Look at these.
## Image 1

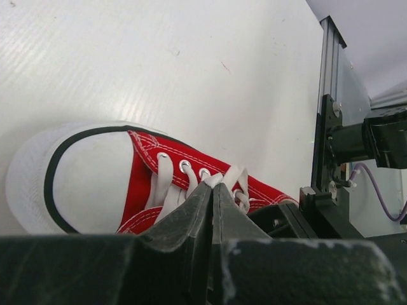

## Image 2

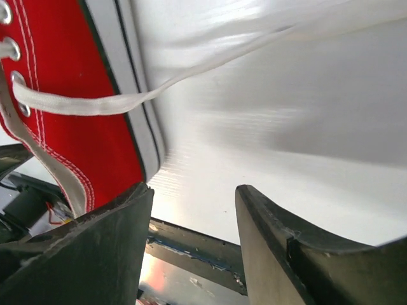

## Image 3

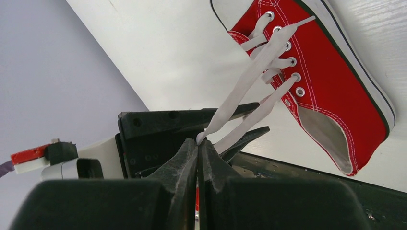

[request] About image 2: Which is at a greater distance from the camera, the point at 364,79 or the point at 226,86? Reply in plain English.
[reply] The point at 226,86, by depth.
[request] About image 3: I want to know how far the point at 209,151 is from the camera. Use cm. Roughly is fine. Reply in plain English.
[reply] Close to 11 centimetres.
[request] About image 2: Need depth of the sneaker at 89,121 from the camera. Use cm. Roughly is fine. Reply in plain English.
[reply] Approximately 15 centimetres.
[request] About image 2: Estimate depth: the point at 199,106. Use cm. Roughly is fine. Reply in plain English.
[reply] Somewhere near 17 centimetres.
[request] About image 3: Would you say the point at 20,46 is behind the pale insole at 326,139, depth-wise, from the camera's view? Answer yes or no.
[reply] Yes.
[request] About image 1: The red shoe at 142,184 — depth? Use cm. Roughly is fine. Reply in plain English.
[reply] Around 17 centimetres.
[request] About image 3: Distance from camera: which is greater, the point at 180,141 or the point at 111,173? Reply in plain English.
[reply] The point at 180,141.
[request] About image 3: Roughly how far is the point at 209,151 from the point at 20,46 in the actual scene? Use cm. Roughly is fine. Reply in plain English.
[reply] ~77 centimetres
